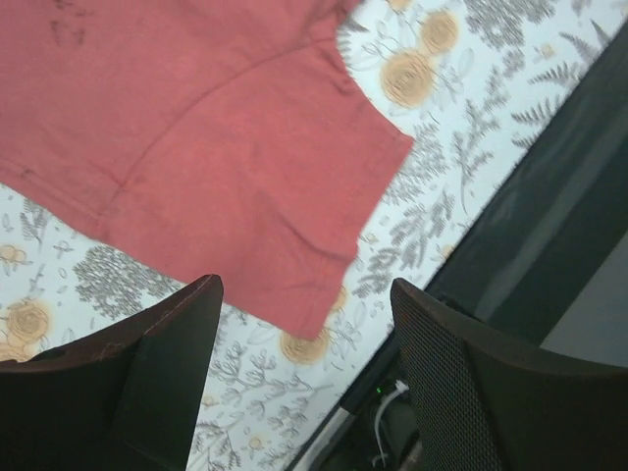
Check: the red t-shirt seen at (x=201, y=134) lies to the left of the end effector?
Yes

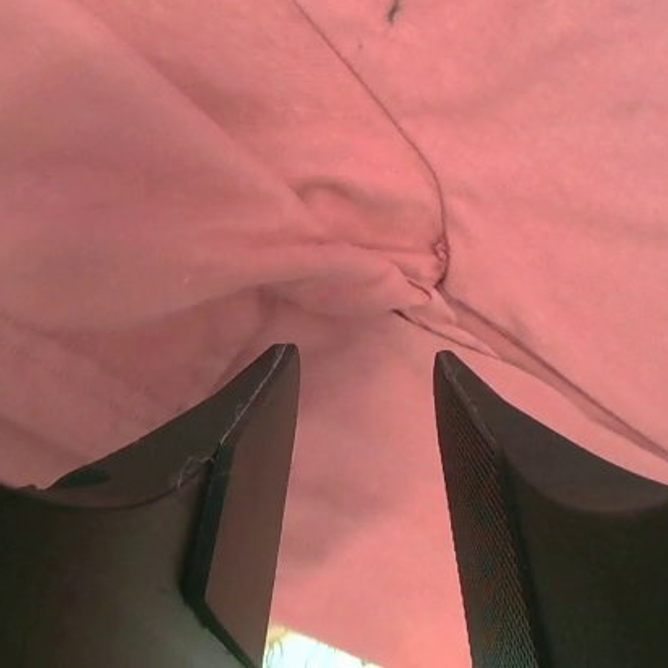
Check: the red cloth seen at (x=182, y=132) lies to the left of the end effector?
Yes

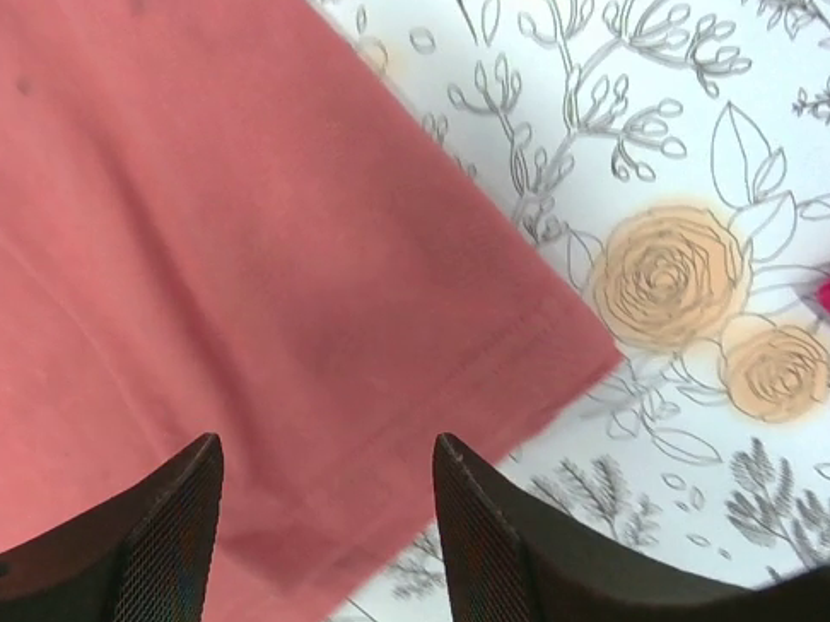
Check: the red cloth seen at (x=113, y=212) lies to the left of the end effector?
Yes

